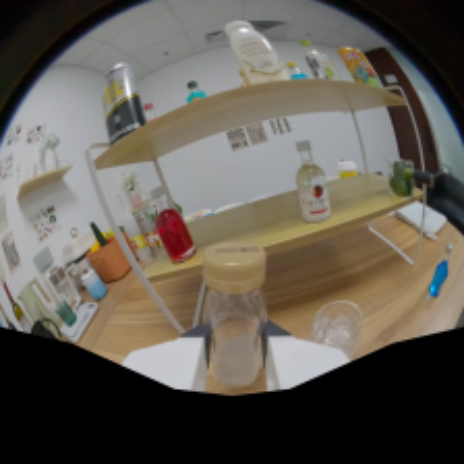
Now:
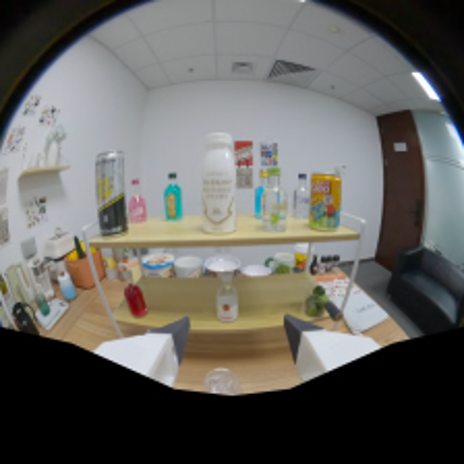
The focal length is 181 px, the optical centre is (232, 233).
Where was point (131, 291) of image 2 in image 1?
[166, 217]
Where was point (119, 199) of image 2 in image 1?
[132, 98]
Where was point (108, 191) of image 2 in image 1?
[119, 91]
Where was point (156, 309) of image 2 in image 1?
[209, 243]
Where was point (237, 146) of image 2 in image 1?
hidden
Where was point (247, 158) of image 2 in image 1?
hidden
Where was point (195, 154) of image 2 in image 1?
hidden
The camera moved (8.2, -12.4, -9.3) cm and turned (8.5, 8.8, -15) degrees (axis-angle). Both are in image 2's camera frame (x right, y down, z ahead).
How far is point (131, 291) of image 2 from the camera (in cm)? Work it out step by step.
Same point in image 1: (166, 217)
Lens distortion: too large to triangulate
Estimated depth ≈ 29.1 cm
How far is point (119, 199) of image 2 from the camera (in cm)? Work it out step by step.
Same point in image 1: (132, 98)
Lens distortion: too large to triangulate
Estimated depth ≈ 25.0 cm
